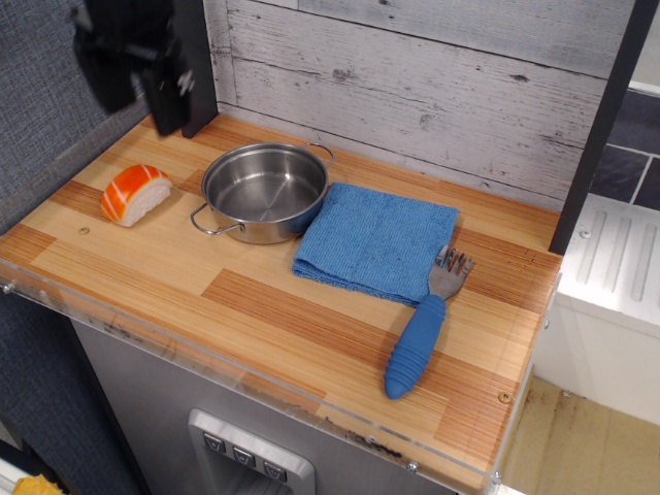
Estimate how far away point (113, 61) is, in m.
0.41
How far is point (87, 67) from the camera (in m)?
0.42
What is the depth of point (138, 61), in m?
0.40
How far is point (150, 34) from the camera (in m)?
0.39
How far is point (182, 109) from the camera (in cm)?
42.0
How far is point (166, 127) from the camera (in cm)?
40.9
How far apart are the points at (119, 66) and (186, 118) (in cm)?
5.3
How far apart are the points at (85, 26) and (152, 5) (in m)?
0.05
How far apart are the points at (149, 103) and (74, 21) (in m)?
0.07
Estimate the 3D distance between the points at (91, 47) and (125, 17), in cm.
5.3
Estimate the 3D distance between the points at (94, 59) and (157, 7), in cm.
5.8
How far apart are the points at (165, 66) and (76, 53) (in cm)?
7.7
